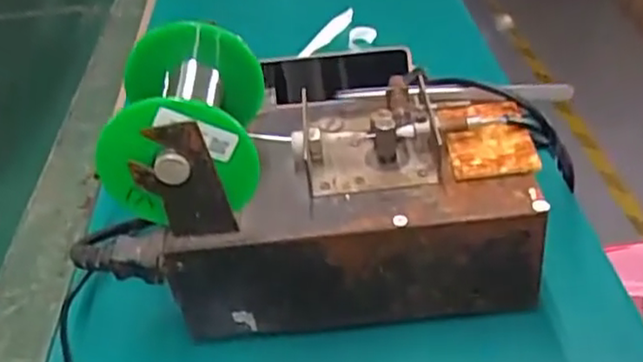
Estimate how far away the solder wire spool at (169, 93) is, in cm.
32.2
